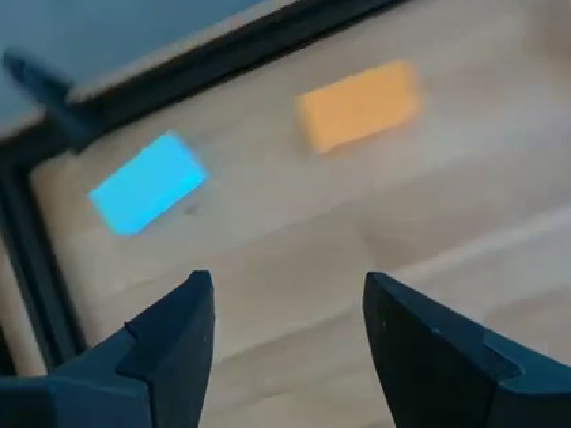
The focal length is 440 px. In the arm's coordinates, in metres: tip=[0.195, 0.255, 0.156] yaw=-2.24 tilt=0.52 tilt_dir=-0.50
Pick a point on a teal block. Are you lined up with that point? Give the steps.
Teal block: pixel (148, 184)
Where the gripper would land: (291, 296)
Offset right in the image ≈ -0.083 m
Offset up in the image ≈ 0.067 m
Image right, in the arm's axes = (cos(yaw), sin(yaw)) = (cos(-2.24), sin(-2.24)) = (-0.620, -0.784)
Image up, in the arm's axes = (-sin(yaw), cos(yaw)) = (0.784, -0.620)
Move = offset right × image right + offset up × image up = -0.083 × (-0.620, -0.784) + 0.067 × (0.784, -0.620) = (0.104, 0.024) m
Target = tip + move = (0.195, 0.255) + (0.104, 0.024) = (0.299, 0.279) m
Distance to move = √(0.104² + 0.024²) = 0.107 m
Lined up (within 0.02 m)? 0.107 ≥ 0.02, so no
